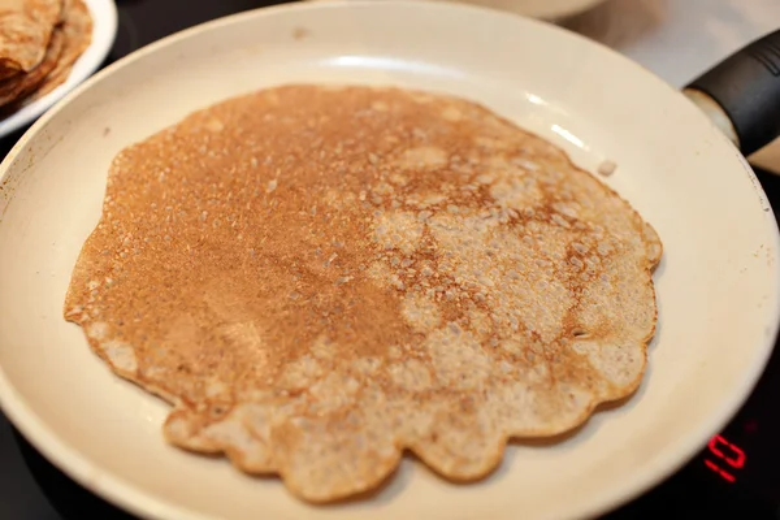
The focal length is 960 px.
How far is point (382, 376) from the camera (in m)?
0.322
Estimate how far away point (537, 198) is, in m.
0.380
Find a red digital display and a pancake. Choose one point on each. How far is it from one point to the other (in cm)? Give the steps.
Red digital display: at (724, 458), depth: about 33.4 cm
Pancake: at (362, 282), depth: about 34.7 cm
Offset in the image plane: about 14.1 cm
Depth offset = 34.7 - 33.4 = 1.3 cm
Distance = sqrt(offset in the image plane^2 + depth offset^2) = sqrt(14.1^2 + 1.3^2) = 14.2 cm
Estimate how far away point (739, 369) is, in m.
0.317
